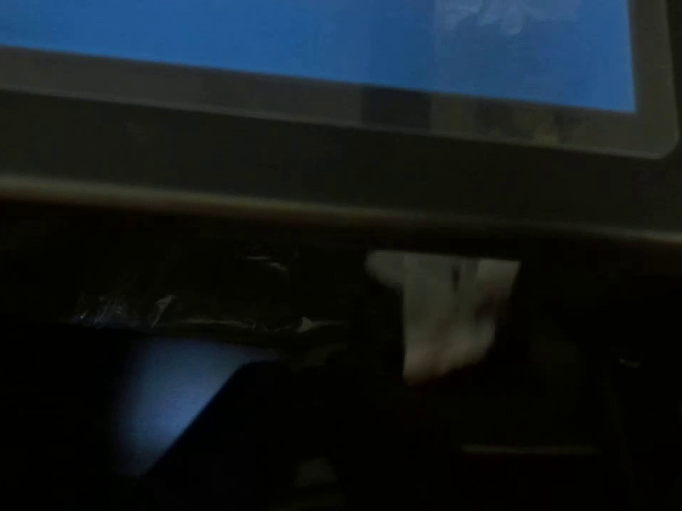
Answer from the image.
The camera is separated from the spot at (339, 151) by 8.4 centimeters.
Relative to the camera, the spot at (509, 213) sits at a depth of 8.3 centimeters.
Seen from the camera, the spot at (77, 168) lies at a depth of 8.3 centimeters.
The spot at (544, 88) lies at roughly 8.8 centimeters from the camera.
